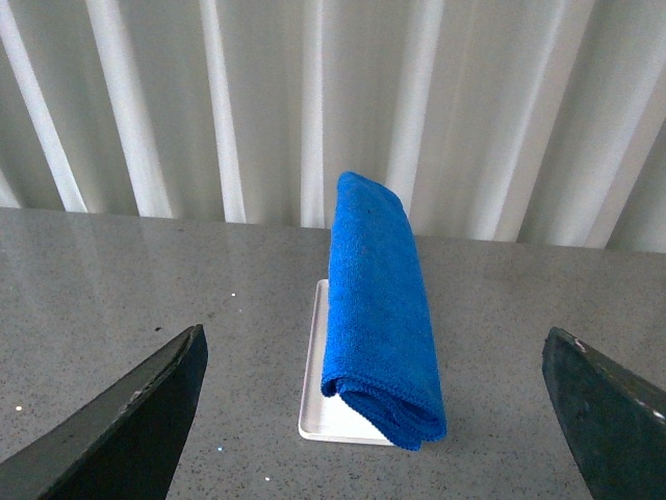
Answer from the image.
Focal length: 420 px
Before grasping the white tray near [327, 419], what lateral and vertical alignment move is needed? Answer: 0.6 inches to the left; 10.5 inches down
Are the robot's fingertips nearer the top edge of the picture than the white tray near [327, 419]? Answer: yes
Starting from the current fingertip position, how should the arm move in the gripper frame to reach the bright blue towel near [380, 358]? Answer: 1.0 inches to the right; 5.5 inches down; 5.6 inches forward
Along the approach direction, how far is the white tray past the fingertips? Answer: 7.5 inches
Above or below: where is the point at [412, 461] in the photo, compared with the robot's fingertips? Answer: below
